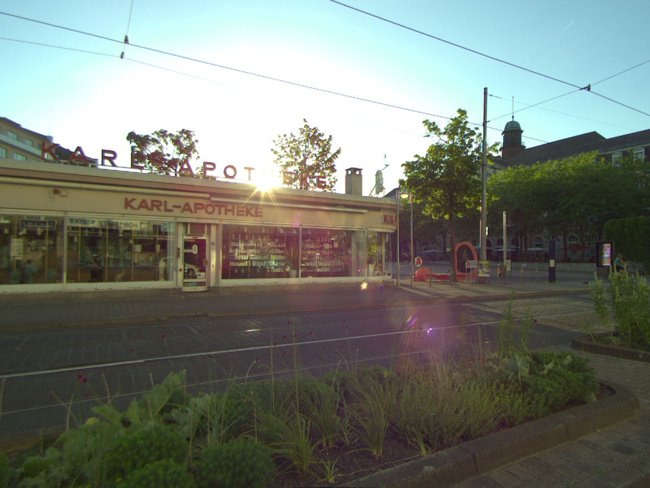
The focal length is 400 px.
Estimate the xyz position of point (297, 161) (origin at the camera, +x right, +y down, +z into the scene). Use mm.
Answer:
(-1596, -4688, 23722)

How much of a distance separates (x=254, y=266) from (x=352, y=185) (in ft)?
40.8

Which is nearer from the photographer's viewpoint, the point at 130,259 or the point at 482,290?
the point at 130,259

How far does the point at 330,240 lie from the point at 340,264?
12663 mm

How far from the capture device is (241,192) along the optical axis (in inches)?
612

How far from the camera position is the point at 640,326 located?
5.83m

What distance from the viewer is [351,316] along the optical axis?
9.73 meters

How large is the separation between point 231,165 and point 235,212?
172 cm

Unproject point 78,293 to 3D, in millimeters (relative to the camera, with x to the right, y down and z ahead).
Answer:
(-7850, 1526, 12973)

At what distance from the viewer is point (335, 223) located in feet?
58.2

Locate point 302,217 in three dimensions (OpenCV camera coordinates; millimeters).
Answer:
(-920, -1068, 16929)

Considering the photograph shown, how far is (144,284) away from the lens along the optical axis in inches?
551

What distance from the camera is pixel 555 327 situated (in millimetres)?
8177

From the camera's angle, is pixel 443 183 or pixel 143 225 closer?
pixel 143 225

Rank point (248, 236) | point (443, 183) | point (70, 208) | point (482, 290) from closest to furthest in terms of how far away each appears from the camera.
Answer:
point (70, 208) < point (482, 290) < point (443, 183) < point (248, 236)

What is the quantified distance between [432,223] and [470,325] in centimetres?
5425

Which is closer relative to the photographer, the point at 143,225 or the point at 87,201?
the point at 87,201

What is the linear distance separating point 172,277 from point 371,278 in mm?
8758

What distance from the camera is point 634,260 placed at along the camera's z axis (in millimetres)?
35370

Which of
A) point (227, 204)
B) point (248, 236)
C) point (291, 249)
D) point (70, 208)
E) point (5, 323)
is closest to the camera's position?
point (5, 323)

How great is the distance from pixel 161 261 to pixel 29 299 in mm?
4022

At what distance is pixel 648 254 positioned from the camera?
3437cm

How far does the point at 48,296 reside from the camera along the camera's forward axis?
12.5 m
